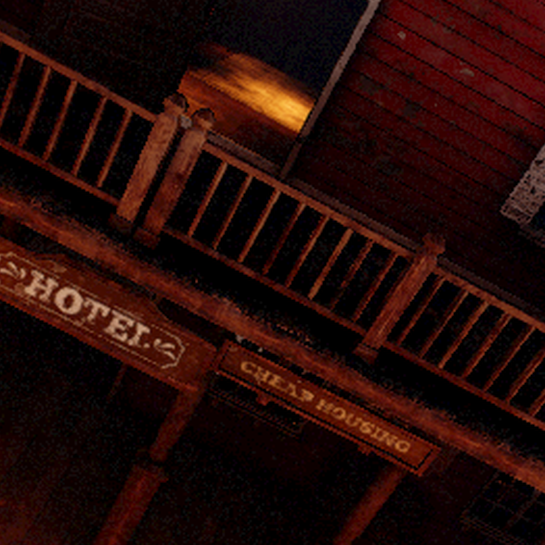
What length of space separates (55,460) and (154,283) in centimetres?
410

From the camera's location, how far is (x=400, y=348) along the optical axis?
5.15 m

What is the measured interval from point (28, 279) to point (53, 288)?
202mm

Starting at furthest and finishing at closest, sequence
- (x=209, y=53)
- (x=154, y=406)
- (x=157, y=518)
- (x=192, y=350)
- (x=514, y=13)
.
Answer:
(x=209, y=53) → (x=154, y=406) → (x=157, y=518) → (x=514, y=13) → (x=192, y=350)

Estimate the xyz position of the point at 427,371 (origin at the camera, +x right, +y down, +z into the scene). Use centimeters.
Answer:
(130, 82, 555)

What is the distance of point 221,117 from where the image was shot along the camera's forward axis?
29.9ft

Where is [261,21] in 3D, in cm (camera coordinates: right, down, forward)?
(-31, -706, 1858)

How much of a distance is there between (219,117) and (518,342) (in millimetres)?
5481

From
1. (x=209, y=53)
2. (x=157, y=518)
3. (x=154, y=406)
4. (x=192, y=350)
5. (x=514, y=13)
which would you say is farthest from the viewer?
(x=209, y=53)

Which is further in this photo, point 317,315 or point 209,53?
point 209,53

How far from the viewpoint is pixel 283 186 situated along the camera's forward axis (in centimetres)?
479

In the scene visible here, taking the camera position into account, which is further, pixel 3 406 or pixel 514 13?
pixel 3 406

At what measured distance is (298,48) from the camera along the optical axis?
1873cm

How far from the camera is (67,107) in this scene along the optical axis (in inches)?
189

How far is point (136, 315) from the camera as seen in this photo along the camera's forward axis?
518 cm

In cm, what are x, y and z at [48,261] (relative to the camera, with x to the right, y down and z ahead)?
(-170, -10, 510)

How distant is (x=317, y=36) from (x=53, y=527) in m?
15.1

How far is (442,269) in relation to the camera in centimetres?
488

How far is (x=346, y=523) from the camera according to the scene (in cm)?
641

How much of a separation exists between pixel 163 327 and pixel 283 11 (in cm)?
1538

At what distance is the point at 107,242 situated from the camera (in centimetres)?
498

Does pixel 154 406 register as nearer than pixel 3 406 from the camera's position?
No

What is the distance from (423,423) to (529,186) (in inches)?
145
